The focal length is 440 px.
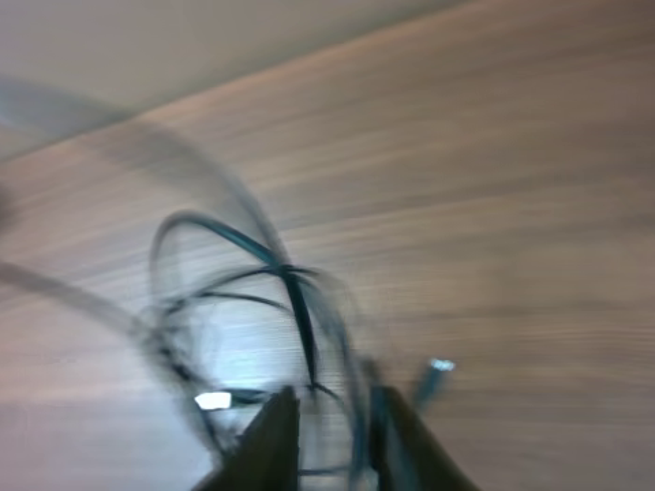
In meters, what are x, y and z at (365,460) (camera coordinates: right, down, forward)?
(0.028, 0.157, 0.322)

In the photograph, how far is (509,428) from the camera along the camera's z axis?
0.951ft

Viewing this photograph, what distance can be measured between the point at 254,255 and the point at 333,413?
0.171 m

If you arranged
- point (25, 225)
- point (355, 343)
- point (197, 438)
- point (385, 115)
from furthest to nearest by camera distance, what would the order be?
1. point (25, 225)
2. point (385, 115)
3. point (197, 438)
4. point (355, 343)

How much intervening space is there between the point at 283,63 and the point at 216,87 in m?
0.096

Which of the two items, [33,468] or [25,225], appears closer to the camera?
[33,468]

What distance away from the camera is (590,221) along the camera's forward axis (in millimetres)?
320

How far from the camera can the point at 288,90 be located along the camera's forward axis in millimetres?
513

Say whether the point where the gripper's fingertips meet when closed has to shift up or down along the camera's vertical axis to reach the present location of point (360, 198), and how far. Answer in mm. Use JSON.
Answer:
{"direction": "up", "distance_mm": 79}

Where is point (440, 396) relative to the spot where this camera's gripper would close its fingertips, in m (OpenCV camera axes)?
(0.079, 0.074, 0.222)

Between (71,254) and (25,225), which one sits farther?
(25,225)

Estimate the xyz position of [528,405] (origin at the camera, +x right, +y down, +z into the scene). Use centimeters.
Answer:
(13.5, 10.7, 29.1)

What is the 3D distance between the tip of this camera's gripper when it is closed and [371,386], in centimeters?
25.8

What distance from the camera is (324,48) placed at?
52.4 centimetres

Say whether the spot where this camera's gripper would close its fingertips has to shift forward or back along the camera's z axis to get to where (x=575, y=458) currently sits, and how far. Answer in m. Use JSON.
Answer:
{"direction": "forward", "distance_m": 0.174}

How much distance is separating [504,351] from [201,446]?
10.30 inches

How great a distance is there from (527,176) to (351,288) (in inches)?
6.75

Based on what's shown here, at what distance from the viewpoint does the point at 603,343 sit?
0.287 meters

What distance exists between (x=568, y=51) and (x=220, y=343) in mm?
410

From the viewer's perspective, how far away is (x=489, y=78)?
1.331 ft

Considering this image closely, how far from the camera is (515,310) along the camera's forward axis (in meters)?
0.318

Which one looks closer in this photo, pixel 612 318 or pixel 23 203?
pixel 612 318

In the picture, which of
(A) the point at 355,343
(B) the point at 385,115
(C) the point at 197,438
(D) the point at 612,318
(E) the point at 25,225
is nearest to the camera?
(D) the point at 612,318

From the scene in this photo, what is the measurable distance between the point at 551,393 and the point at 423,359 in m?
0.089

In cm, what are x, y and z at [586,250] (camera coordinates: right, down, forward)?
(18.8, 0.3, 31.4)

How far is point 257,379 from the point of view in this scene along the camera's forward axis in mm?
382

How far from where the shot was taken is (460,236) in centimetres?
35.8
